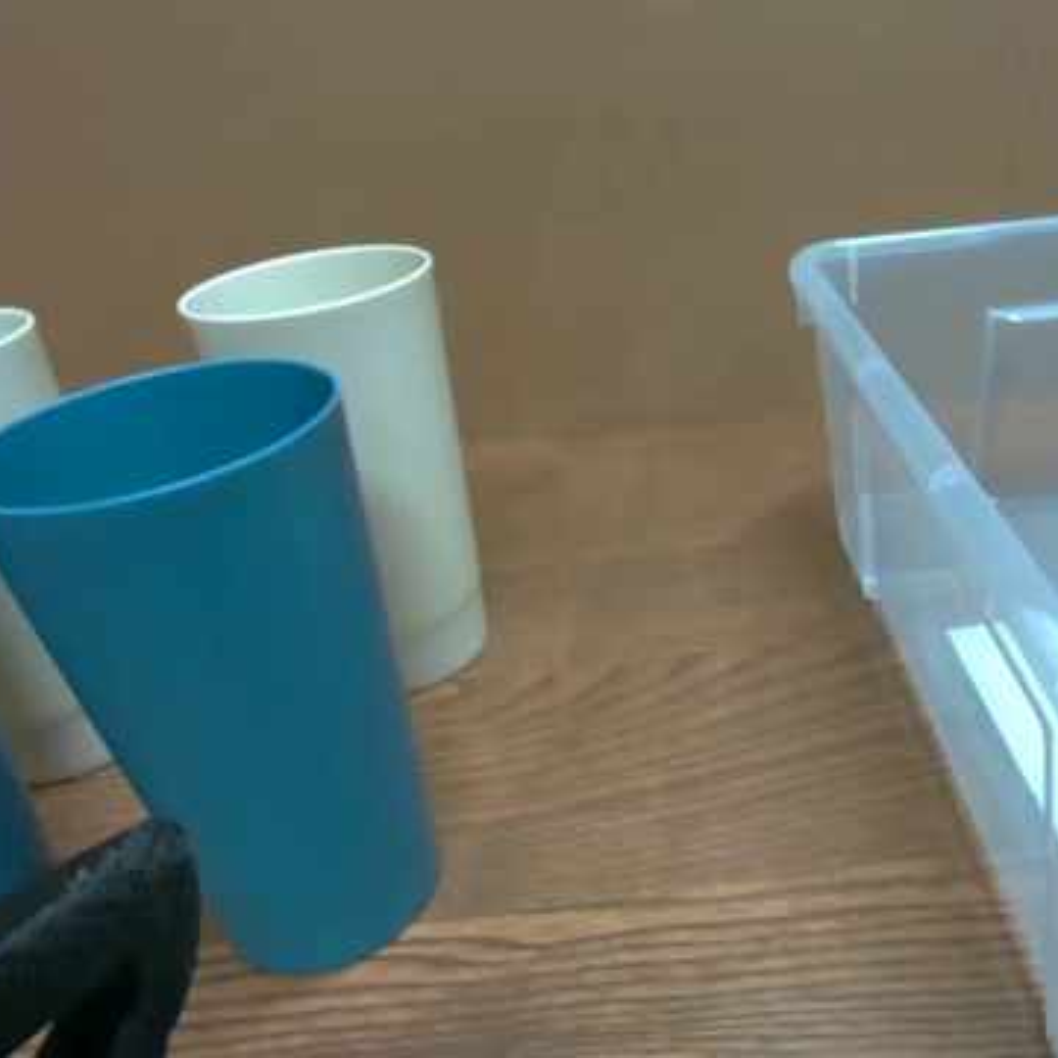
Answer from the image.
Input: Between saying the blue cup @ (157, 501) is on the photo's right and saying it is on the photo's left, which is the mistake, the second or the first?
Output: the first
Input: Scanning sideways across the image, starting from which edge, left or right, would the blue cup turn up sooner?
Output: left
